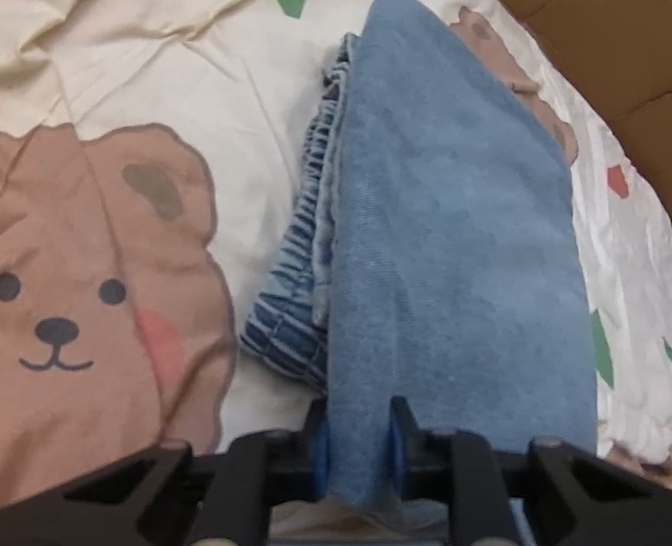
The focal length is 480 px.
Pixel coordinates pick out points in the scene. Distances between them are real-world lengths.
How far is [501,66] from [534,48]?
0.147m

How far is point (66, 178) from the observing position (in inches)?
6.94

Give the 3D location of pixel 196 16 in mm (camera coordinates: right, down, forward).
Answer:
(-82, -149, 241)

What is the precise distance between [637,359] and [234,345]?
43.5 centimetres

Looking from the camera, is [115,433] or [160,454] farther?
[115,433]

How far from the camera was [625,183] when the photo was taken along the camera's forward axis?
1.855 feet

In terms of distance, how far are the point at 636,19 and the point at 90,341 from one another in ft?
2.348

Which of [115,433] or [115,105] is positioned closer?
[115,433]

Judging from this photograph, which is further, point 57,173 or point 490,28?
point 490,28

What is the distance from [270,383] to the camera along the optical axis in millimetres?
202

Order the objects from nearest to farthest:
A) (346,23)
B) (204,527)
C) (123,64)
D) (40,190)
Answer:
(204,527) → (40,190) → (123,64) → (346,23)

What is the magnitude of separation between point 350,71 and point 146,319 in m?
0.134

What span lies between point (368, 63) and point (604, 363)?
0.343 metres

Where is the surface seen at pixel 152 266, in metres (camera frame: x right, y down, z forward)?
(-0.077, -0.003, 0.189)

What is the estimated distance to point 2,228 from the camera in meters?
0.154

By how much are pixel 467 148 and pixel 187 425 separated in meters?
0.189

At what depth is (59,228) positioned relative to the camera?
16.9 centimetres

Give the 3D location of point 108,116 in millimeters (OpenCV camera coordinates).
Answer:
(-106, -74, 197)

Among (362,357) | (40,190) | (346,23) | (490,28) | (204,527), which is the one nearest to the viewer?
(204,527)

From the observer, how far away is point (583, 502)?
0.205 feet

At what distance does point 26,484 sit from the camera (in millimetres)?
132

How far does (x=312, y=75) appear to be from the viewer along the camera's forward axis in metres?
0.281

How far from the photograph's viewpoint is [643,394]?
41.9 centimetres
